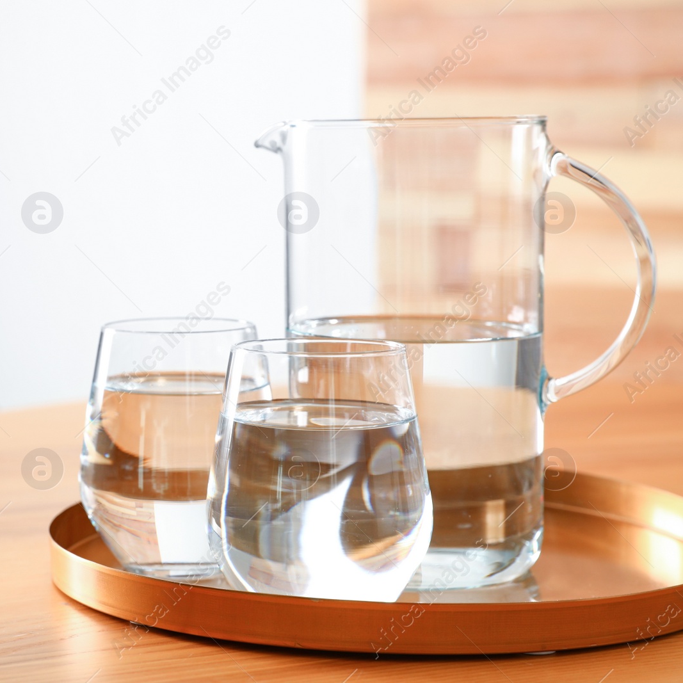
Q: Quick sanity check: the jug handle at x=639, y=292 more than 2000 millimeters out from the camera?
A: No.
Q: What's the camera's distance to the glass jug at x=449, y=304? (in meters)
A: 0.717 meters.
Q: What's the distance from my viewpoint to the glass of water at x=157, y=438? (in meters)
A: 0.696 meters.
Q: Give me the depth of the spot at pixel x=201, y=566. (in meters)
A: 0.700 meters.
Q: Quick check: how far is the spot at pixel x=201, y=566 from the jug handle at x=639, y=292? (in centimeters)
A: 24.6 centimeters.
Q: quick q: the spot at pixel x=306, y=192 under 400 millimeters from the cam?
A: No.
